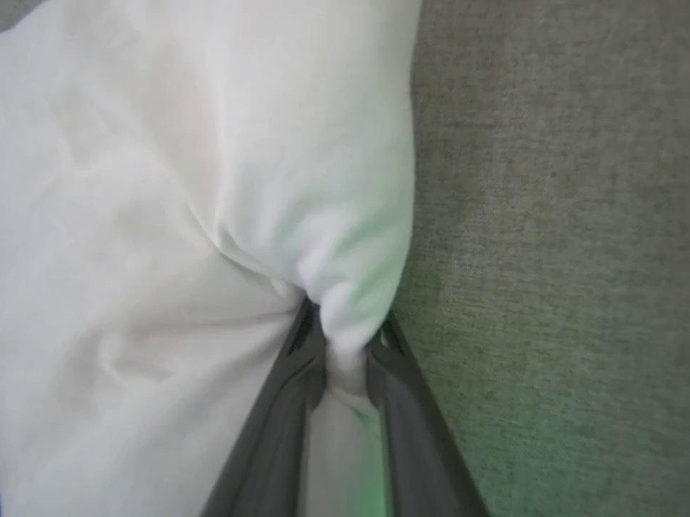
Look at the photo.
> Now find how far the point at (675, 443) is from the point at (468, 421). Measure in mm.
About 45 millimetres.
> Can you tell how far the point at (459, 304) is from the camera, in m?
About 0.093 metres.
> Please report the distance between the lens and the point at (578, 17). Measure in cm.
About 8.6 centimetres.
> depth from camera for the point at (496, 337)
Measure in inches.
About 3.5 inches.
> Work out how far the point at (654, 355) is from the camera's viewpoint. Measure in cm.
About 7.9 centimetres.
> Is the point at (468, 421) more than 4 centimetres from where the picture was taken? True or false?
True.
